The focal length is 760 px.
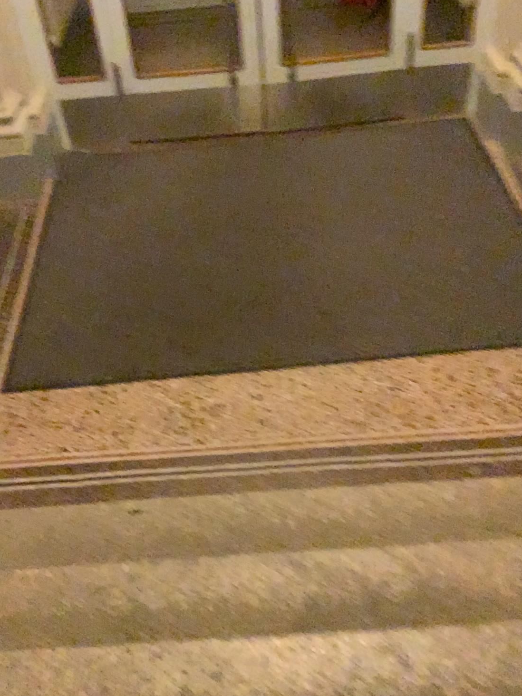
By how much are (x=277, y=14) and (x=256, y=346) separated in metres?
2.11

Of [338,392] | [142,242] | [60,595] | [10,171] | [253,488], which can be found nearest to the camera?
[60,595]

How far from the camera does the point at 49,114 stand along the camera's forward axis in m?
4.26

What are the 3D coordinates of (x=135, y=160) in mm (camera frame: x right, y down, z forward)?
(-765, -1138, 4589)

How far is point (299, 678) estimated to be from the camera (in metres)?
1.81

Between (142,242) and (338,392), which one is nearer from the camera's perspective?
(338,392)

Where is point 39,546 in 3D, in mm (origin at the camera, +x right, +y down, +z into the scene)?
(-729, 650, 2461)

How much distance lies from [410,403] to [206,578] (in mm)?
1177

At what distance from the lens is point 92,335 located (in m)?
3.45

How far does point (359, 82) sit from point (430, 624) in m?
3.38

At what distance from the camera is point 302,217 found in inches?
158

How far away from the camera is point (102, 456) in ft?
9.64

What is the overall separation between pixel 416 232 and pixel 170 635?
2491 millimetres

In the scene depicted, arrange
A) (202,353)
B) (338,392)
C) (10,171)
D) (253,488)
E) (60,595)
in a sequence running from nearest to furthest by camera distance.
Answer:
(60,595), (253,488), (338,392), (202,353), (10,171)

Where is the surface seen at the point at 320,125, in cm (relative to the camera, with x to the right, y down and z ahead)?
(36, -136, 465)

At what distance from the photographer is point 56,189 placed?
4.44 meters

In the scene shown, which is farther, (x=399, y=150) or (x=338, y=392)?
(x=399, y=150)

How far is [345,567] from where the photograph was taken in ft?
7.31

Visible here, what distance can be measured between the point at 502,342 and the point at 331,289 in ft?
2.63

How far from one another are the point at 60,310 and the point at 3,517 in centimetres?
124

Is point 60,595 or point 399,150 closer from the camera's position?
point 60,595

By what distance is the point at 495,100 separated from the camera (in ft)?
14.2

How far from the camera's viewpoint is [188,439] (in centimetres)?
298
